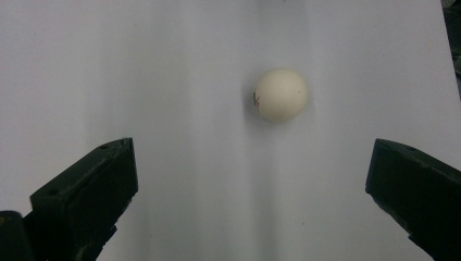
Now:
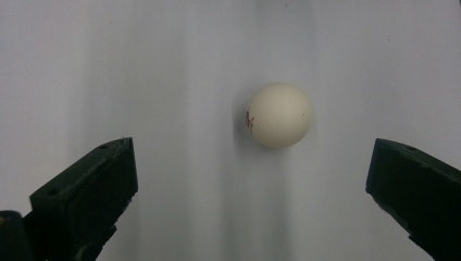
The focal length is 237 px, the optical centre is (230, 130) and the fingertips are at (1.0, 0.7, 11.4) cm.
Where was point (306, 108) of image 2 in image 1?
[302, 87]
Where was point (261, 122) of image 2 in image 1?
[265, 100]
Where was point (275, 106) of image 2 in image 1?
[276, 86]
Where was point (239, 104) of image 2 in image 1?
[246, 88]
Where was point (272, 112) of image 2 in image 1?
[273, 92]
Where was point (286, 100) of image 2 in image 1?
[285, 81]
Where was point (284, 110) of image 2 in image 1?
[283, 89]
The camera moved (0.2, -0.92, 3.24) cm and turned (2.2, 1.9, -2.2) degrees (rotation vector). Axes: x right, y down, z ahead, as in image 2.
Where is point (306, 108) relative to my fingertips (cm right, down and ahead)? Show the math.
Match in image 1: (302, 87)
Lens distortion: small
Corrected for the turn = (302, 87) rotated by (-2.2, -1.9, 2.2) degrees = (294, 99)
Shift in x = 294 - 306 = -12 px
Pixels from centre = 294 - 230 = 64 px
Depth = (focal length × move right - pixels from centre × move ahead) / shift = (237 × 0.2 - 64 × 3.24) / (-12) = (47.4 - 207.36) / (-12) = -159.96 / (-12) = 13.3 cm
Right of the camera = (x - centre x) × depth / focal length = (306 - 230) × 13.3 / 237 = 4.3 cm
Down from the camera = (y - centre y) × depth / focal length = (108 - 130) × 13.3 / 237 = -1.2 cm
From the fingertips = (right, down, depth) - fingertips = (4.3, -1.2, 13.3) - (1.0, 0.7, 11.4) = (3.3, -1.9, 1.9) cm
Between the fingers? no
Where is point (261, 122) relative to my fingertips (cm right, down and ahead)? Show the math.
Match in image 1: (265, 100)
Lens distortion: small
Corrected for the turn = (265, 100) rotated by (-2.2, -1.9, 2.2) degrees = (258, 111)
Shift in y = 111 - 122 = -11 px
Pixels from centre = 111 - 130 = -19 px
Depth = (focal length × move down - pixels from centre × move ahead) / shift = (237 × (-0.92) - (-19) × 3.24) / (-11) = (-218.04 - (-61.56)) / (-11) = -156.48 / (-11) = 14.2 cm
Right of the camera = (x - centre x) × depth / focal length = (261 - 230) × 14.2 / 237 = 1.9 cm
Down from the camera = (y - centre y) × depth / focal length = (122 - 130) × 14.2 / 237 = -0.5 cm
From the fingertips = (right, down, depth) - fingertips = (1.9, -0.5, 14.2) - (1.0, 0.7, 11.4) = (0.9, -1.2, 2.8) cm
Between the fingers? no
